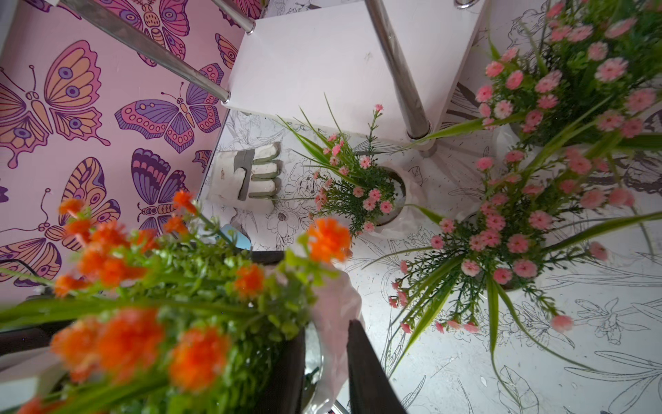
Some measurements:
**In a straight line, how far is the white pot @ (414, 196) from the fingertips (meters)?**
About 0.216 meters.

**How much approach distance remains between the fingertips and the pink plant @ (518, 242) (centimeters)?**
About 5.5 centimeters.

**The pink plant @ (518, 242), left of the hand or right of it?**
Right.

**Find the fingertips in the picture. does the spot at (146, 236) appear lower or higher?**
Higher.

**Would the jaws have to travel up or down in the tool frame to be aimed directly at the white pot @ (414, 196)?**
Down.

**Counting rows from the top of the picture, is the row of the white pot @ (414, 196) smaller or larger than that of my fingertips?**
Smaller.

